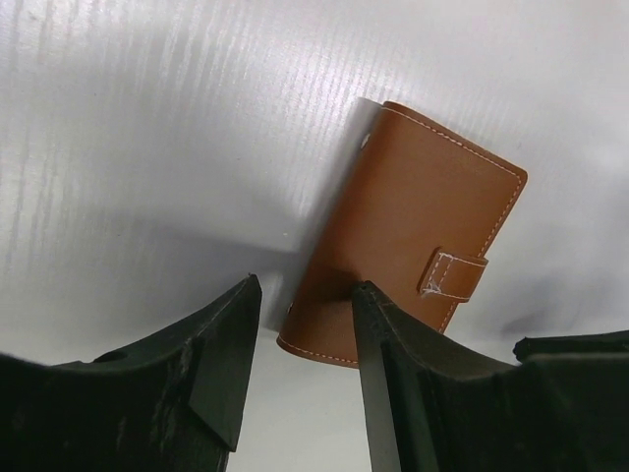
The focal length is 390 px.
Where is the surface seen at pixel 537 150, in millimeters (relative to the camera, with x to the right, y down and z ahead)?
(110, -45, 190)

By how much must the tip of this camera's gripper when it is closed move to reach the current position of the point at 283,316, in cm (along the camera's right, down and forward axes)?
(-0.8, 1.3, 1.4)

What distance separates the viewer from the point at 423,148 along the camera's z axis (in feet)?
0.440

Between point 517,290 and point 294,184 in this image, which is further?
point 517,290

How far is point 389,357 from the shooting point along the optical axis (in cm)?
8.0

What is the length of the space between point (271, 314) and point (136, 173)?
76 millimetres

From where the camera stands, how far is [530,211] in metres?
0.205

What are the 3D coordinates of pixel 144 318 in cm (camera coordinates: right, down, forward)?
(-6.2, 2.8, 13.9)

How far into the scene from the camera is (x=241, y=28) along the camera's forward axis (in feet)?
0.383

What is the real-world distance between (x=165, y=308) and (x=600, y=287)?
0.936ft

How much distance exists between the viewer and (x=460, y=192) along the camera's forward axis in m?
0.141

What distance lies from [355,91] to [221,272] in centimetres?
8.3

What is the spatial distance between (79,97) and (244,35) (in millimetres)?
51

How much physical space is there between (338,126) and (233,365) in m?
0.091

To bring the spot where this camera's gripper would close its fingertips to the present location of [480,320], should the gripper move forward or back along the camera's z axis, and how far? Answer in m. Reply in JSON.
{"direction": "forward", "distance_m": 0.073}

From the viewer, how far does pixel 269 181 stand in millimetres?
139

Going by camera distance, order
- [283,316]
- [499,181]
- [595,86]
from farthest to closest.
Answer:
[595,86] > [283,316] > [499,181]

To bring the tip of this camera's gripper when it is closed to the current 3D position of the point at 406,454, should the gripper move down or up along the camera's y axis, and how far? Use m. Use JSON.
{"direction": "down", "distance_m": 0.022}

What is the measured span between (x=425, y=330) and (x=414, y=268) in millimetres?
58

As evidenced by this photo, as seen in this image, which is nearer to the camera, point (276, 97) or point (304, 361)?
point (276, 97)

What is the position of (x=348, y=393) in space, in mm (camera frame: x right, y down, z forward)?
(16, 79, 199)

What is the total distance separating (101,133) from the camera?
112 mm

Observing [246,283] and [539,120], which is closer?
[246,283]

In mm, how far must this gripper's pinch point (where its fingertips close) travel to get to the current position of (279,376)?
51

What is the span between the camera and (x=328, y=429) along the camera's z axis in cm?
20.3

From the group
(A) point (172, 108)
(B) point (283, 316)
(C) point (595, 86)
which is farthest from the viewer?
(C) point (595, 86)

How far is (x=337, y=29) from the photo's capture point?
12.9 centimetres
